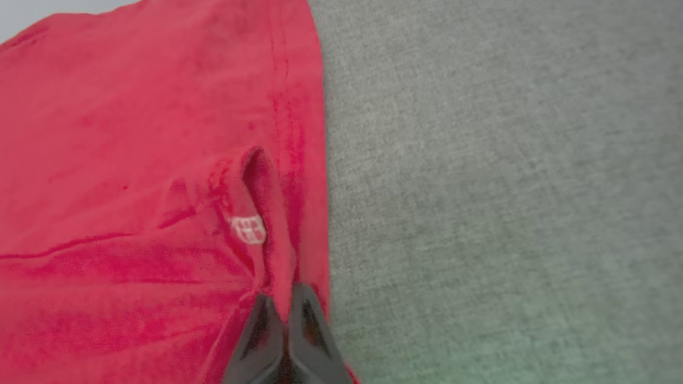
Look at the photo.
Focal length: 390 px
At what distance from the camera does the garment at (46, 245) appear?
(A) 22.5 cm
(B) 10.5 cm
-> B
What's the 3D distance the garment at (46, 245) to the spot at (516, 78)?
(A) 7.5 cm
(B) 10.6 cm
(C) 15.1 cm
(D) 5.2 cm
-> C
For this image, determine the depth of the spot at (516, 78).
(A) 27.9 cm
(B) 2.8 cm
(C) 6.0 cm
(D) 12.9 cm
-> D
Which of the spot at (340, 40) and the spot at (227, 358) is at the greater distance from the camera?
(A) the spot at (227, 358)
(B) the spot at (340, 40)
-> B
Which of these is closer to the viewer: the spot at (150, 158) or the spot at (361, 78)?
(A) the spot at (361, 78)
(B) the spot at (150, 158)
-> B
